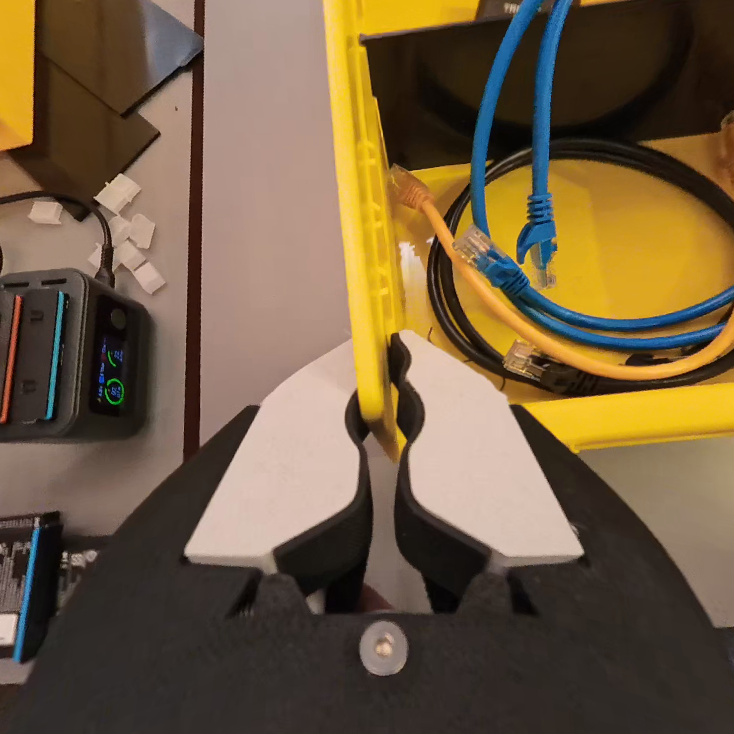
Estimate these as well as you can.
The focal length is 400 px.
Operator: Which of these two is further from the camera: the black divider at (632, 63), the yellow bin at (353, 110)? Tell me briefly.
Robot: The black divider is deeper.
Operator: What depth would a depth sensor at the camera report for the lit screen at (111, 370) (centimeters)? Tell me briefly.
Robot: Looks like 19.6 cm.
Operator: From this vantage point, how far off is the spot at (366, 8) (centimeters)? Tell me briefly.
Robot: Somewhere near 23.6 cm.
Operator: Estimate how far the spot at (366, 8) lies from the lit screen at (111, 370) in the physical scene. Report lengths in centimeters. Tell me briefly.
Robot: I'd say 24.7 cm.
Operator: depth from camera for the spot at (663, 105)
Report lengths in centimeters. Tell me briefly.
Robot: Close to 18.0 cm.
